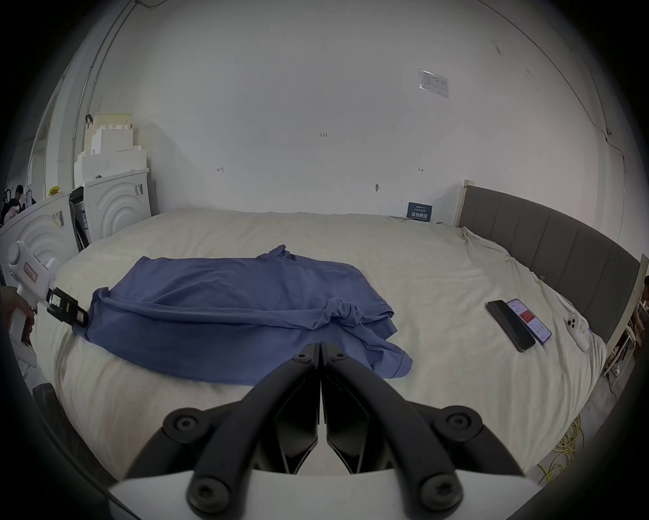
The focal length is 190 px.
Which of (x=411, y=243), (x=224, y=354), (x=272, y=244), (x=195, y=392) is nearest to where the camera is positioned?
(x=195, y=392)

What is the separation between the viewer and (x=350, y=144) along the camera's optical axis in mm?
968

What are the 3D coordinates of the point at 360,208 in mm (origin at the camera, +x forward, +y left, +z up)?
(1133, -216, 315)

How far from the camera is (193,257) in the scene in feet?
1.541

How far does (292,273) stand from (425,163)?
43.56 inches

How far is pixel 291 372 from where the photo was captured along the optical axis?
2.89 inches

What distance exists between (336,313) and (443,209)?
4.014 ft

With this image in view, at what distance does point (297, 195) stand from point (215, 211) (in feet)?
1.686

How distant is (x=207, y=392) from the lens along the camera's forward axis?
176 millimetres

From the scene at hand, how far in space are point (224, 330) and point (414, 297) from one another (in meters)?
0.374

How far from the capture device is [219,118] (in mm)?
869

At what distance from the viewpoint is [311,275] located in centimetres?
41.3

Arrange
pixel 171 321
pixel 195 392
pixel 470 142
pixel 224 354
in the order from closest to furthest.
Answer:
pixel 195 392 < pixel 224 354 < pixel 171 321 < pixel 470 142

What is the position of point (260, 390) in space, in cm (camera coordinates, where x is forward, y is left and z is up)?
(5.9, 2.4, -4.9)

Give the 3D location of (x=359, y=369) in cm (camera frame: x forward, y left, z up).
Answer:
(7.4, -1.5, -4.7)

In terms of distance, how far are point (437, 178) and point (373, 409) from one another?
1339 mm

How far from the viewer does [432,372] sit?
0.226 meters

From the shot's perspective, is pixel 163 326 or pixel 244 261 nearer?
pixel 163 326

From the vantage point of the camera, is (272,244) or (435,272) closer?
(435,272)

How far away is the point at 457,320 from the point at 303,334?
1.007 feet

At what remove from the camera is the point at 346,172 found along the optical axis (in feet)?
3.418

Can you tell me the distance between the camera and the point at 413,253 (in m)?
0.597

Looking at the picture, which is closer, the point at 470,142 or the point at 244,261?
the point at 244,261
